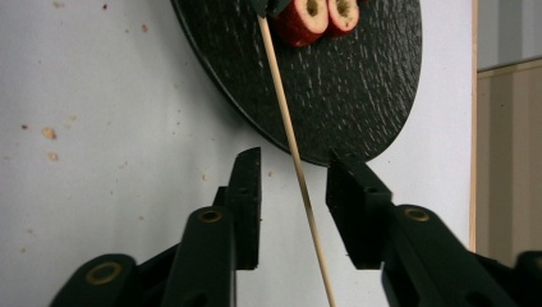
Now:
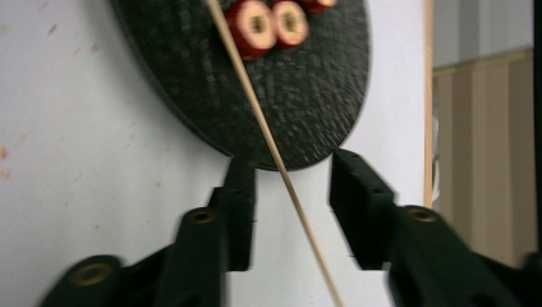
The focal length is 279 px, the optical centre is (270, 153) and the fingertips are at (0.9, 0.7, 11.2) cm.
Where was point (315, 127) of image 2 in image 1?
[364, 122]
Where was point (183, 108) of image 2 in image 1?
[234, 93]
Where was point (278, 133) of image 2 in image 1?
[326, 127]
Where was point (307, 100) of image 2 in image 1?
[355, 93]
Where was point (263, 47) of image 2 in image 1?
[317, 32]
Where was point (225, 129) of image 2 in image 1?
[276, 119]
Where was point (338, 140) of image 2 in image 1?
[388, 137]
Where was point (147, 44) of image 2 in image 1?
[200, 22]
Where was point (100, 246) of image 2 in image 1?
[143, 239]
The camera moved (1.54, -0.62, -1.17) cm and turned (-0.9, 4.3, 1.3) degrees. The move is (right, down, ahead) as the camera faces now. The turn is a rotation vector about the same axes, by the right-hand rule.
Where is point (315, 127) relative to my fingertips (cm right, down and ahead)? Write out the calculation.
Match in image 1: (364, 122)
Lens distortion: small
With the camera's turn undone = (364, 122) rotated by (0.9, -4.3, -1.3) degrees = (341, 116)
Parallax in x = 341 − 315 = 26 px
Pixels from centre = 341 − 270 = 71 px
Depth = (focal length × move right − pixels from centre × move ahead) / parallax = (279 × 1.54 − 71 × (-1.17)) / 26 = (429.66 − (-83.07)) / 26 = 512.73 / 26 = 19.7 cm
Right of the camera = (x − centre x) × depth / focal length = (315 − 270) × 19.7 / 279 = 3.2 cm
Down from the camera = (y − centre y) × depth / focal length = (127 − 153) × 19.7 / 279 = -1.8 cm
From the fingertips = (right, down, depth) − fingertips = (3.2, -1.8, 19.7) − (0.9, 0.7, 11.2) = (2.3, -2.5, 8.5) cm
If I closed now, would that point be between the fingertips? no
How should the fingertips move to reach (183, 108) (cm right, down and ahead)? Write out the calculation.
Match in image 1: (234, 93)
Lens distortion: small
With the camera's turn undone = (234, 93) rotated by (0.9, -4.3, -1.3) degrees = (211, 89)
Parallax in x = 211 − 183 = 28 px
Pixels from centre = 211 − 270 = -59 px
Depth = (focal length × move right − pixels from centre × move ahead) / parallax = (279 × 1.54 − (-59) × (-1.17)) / 28 = (429.66 − 69.03) / 28 = 360.63 / 28 = 12.9 cm
Right of the camera = (x − centre x) × depth / focal length = (183 − 270) × 12.9 / 279 = -4.0 cm
Down from the camera = (y − centre y) × depth / focal length = (108 − 153) × 12.9 / 279 = -2.1 cm
From the fingertips = (right, down, depth) − fingertips = (-4.0, -2.1, 12.9) − (0.9, 0.7, 11.2) = (-4.9, -2.8, 1.7) cm
If I closed now, would that point be between the fingertips? no
